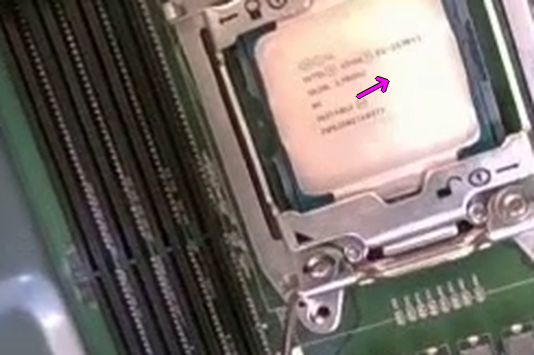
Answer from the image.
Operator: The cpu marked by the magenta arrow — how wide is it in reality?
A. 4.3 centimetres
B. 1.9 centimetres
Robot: A
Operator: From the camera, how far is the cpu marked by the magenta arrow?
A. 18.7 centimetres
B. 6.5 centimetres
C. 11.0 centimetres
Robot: A
